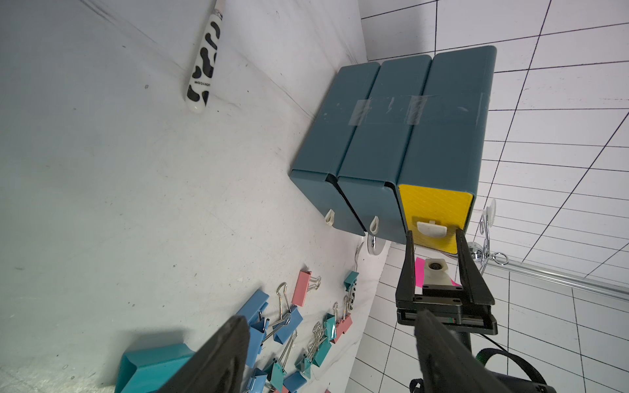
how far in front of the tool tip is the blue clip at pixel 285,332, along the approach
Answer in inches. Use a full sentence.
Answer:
Along the gripper's pointing direction, the blue clip at pixel 285,332 lies ahead of the fingertips by 6 in.
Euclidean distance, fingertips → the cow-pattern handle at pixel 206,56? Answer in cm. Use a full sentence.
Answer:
From the fingertips, the distance to the cow-pattern handle at pixel 206,56 comes to 21 cm.
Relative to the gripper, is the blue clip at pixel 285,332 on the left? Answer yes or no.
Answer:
Yes.
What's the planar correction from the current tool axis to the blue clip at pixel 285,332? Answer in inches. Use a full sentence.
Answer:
Aligning the claw with the blue clip at pixel 285,332 in the gripper frame takes 2 in left and 10 in down.
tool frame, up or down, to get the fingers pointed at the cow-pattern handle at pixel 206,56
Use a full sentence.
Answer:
In the end effector's frame, pointing straight at the cow-pattern handle at pixel 206,56 requires the gripper to move up.
